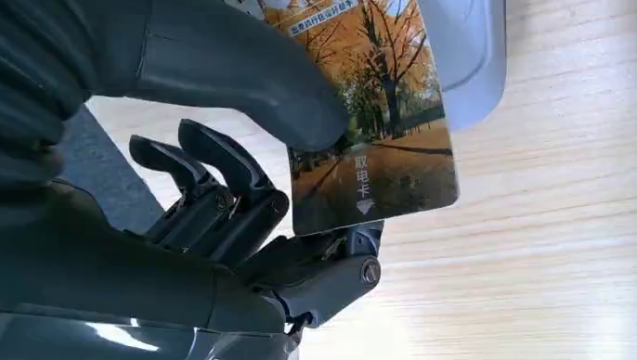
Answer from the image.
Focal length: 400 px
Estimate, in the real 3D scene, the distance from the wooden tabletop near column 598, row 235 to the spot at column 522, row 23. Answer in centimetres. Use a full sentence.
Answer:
Measured in 3D, the distance from the wooden tabletop near column 598, row 235 to the spot at column 522, row 23 is 10.1 cm.
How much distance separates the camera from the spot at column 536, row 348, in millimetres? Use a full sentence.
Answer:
From the viewpoint of this photo, the spot at column 536, row 348 is 220 mm away.
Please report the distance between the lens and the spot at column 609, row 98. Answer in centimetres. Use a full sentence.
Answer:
Along the camera's viewing axis, the spot at column 609, row 98 is 13.2 cm out.
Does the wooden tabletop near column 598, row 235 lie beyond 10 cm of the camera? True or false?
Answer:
True
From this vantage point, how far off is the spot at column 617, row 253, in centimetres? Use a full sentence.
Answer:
The z-distance from the camera to the spot at column 617, row 253 is 16.8 cm.
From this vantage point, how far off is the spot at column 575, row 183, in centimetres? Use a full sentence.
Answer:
The depth of the spot at column 575, row 183 is 15.4 cm.
